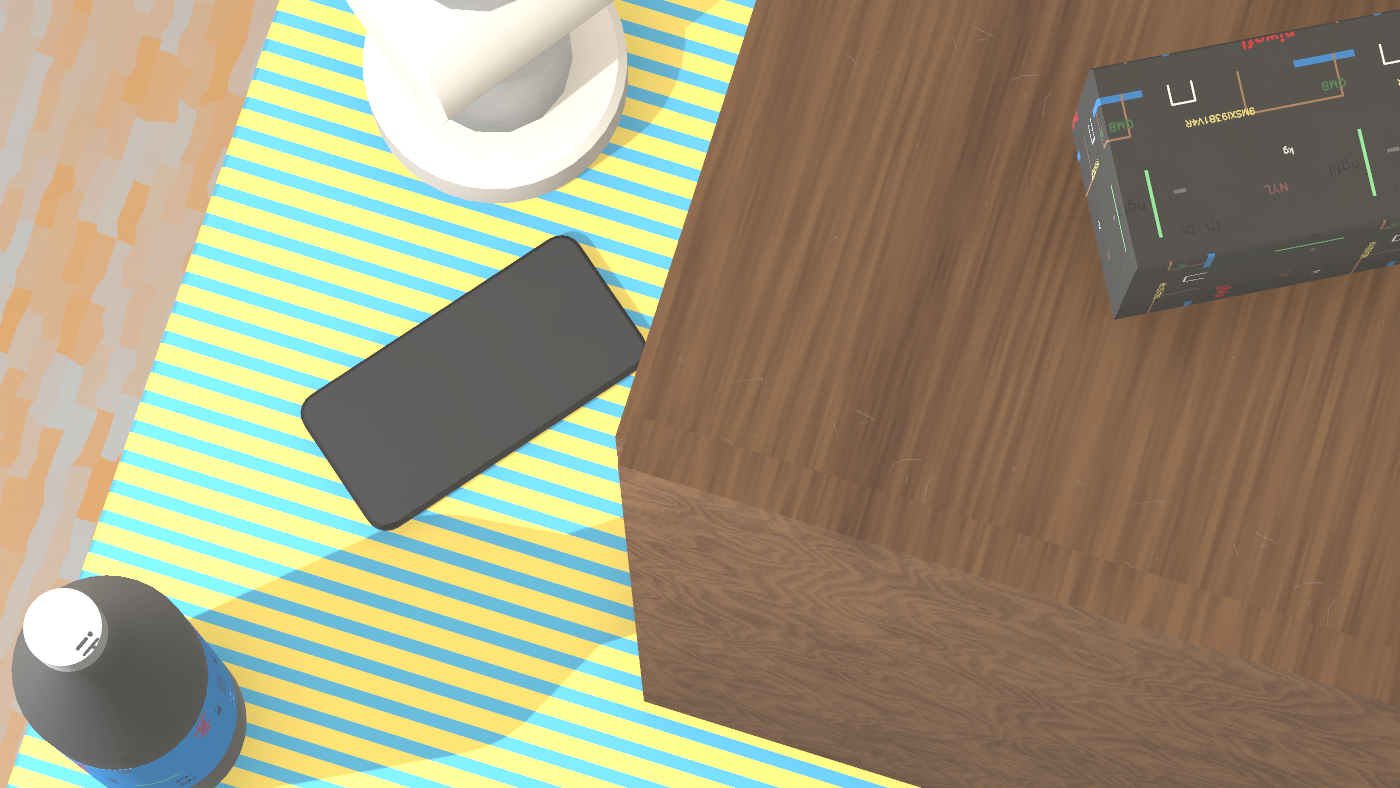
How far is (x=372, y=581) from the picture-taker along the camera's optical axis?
6.254 ft

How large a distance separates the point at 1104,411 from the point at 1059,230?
0.197 ft

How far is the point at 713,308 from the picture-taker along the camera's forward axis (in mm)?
1327

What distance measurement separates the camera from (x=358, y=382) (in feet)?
6.286

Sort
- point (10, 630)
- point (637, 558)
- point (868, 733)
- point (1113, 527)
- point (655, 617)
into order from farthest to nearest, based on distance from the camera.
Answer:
point (10, 630) → point (868, 733) → point (655, 617) → point (637, 558) → point (1113, 527)

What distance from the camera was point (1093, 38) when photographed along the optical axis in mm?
1345

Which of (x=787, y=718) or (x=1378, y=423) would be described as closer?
(x=1378, y=423)

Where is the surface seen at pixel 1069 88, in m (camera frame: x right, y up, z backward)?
(0.118, 0.098, -1.341)

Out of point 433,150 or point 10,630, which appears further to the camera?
point 10,630

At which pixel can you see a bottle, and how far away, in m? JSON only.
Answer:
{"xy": [127, 686], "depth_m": 1.668}

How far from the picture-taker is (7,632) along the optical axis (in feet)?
8.296

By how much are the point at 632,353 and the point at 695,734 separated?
0.176m

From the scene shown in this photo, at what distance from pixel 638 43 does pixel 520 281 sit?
0.128 metres

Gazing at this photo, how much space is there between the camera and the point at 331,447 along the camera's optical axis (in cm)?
191.0

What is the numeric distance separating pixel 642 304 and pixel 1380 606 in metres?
0.676

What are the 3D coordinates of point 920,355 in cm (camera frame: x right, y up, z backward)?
(7.0, 1.2, -132.4)

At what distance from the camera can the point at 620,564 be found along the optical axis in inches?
75.10

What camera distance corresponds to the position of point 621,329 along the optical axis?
1921 mm
